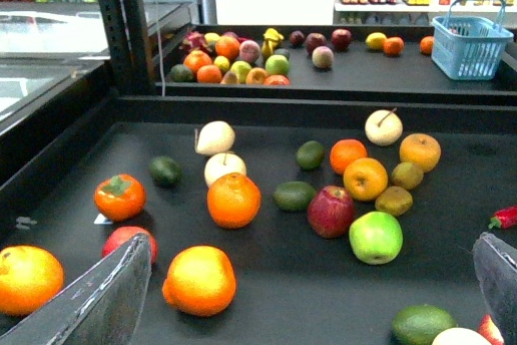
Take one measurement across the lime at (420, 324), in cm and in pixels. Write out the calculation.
True size ≈ 6.8 cm
Edges: (400, 342), (439, 308)
Apparent size = sqrt((439 - 400)^2 + (342 - 308)^2) = 52 px
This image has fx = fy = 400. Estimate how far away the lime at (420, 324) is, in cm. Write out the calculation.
Depth = focal length * true size / apparent size = 400 * 6.8 / 52 = 52.3 cm
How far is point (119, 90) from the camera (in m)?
1.126
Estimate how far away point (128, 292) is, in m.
0.088
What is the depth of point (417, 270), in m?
0.638
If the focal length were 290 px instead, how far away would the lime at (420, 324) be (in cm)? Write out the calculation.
Depth = focal length * true size / apparent size = 290 * 6.8 / 52 = 37.9 cm
